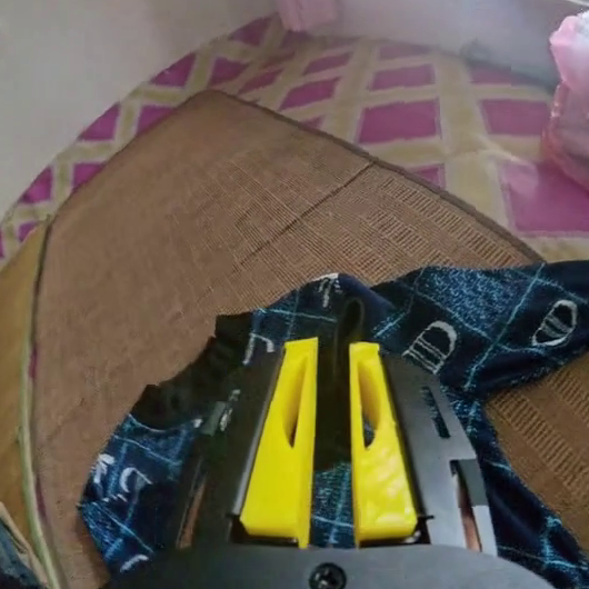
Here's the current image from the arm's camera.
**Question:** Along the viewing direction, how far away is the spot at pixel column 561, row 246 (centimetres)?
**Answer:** 30.6

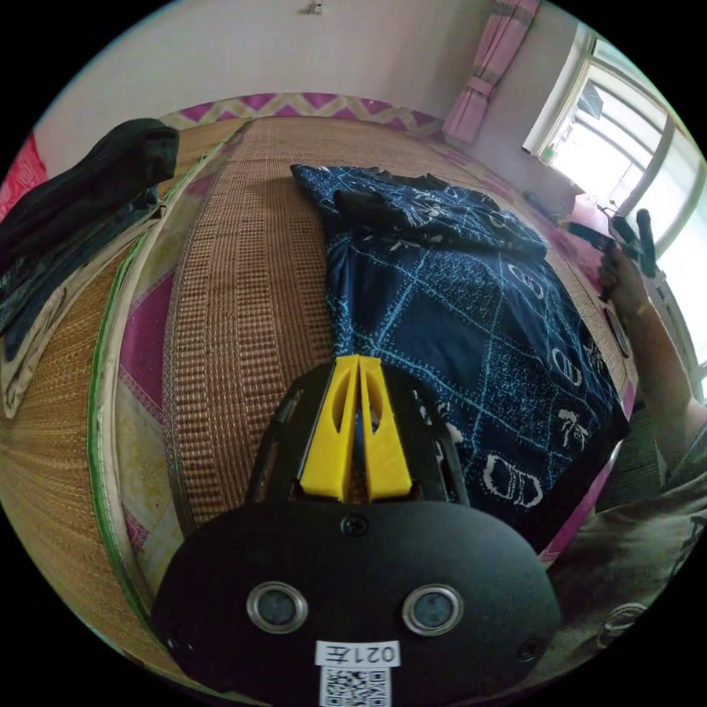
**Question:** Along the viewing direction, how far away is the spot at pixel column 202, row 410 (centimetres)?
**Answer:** 14.6

